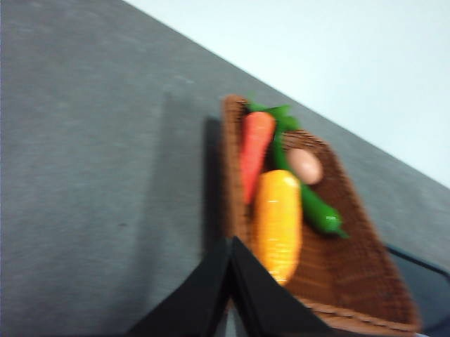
Suppose you trimmed away the left half of the picture. Would most of the basket at (347, 280) remain? yes
Would the horizontal pixel coordinate of the centre be larger than that of the basket at (347, 280)? no
